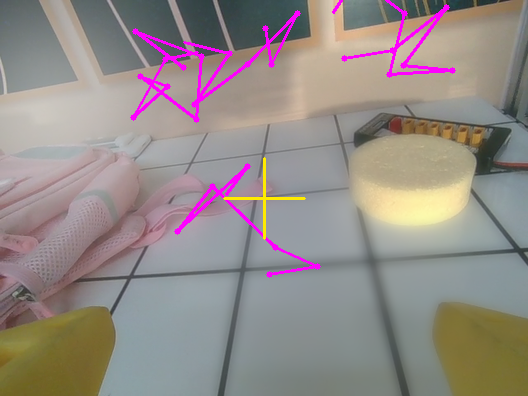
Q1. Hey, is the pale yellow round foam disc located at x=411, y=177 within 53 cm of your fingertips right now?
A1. Yes.

